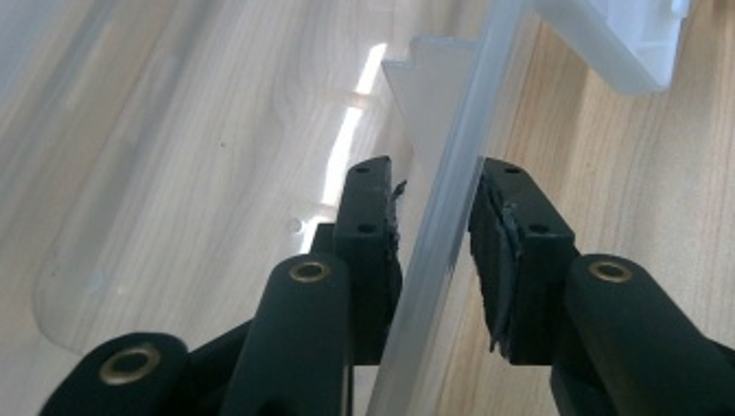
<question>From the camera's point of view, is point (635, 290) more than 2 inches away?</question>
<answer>yes</answer>
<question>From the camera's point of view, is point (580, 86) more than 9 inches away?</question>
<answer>no</answer>
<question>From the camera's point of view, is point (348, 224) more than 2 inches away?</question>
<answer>yes</answer>
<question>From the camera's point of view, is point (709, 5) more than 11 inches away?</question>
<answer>no</answer>
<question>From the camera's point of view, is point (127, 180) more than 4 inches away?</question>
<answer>yes</answer>
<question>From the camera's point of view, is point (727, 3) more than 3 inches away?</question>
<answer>yes</answer>
